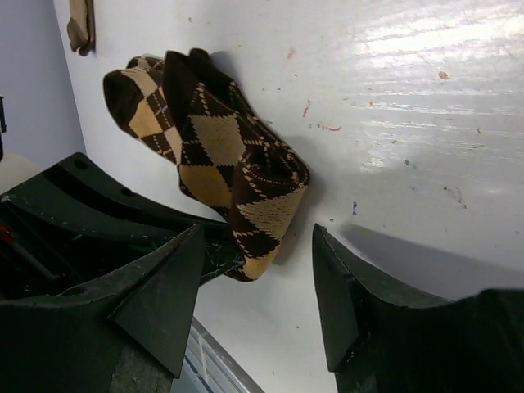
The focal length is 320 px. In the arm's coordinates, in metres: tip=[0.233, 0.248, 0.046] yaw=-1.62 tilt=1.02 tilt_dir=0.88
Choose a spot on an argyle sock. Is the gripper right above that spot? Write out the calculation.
Argyle sock: at (237, 168)
Spot straight below the gripper: (281, 226)
Offset right in the image ≈ -0.024 m
Offset up in the image ≈ 0.026 m
Image right, in the arm's axes = (cos(yaw), sin(yaw)) = (cos(-1.62), sin(-1.62)) = (-0.049, -0.999)
Image up, in the arm's axes = (-sin(yaw), cos(yaw)) = (0.999, -0.049)
Move = offset right * image right + offset up * image up = -0.024 * (-0.049, -0.999) + 0.026 * (0.999, -0.049) = (0.027, 0.023) m
Target = tip + move = (0.233, 0.248) + (0.027, 0.023) = (0.260, 0.271) m
Distance to move = sqrt(0.027^2 + 0.023^2) = 0.035 m
Lined up (within 0.02 m)? 0.035 >= 0.02, so no
